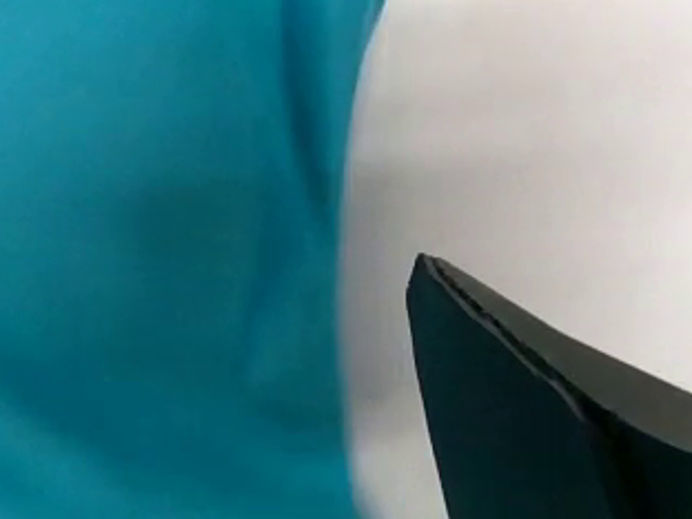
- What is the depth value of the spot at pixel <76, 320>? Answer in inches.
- 9.6in
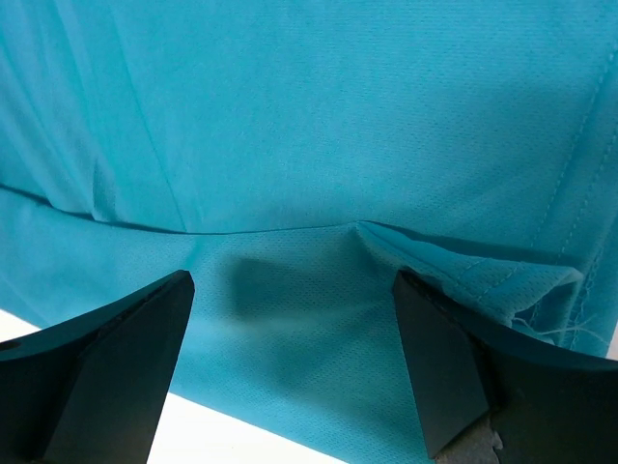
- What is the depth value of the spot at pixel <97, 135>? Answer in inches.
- 8.4in
